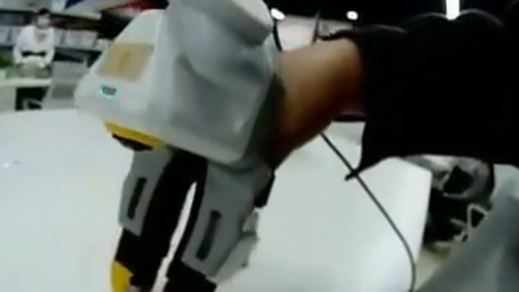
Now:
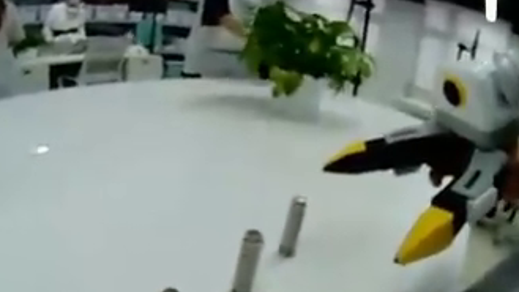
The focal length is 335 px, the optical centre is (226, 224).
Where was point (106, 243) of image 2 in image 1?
[72, 253]
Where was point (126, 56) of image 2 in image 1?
hidden
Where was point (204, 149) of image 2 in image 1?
hidden
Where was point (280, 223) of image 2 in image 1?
hidden
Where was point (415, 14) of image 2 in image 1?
hidden
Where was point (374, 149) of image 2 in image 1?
moved
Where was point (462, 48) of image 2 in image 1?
hidden
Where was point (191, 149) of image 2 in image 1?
hidden
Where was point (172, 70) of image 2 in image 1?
hidden
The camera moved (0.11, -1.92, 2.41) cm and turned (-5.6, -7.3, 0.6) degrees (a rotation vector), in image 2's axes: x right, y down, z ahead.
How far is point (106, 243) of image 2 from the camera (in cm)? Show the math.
In image 1: (72, 253)
Lens distortion: too large to triangulate
Estimated depth ≈ 29.7 cm
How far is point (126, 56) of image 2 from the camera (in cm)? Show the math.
In image 1: hidden, so can't triangulate
Estimated depth ≈ 265.6 cm
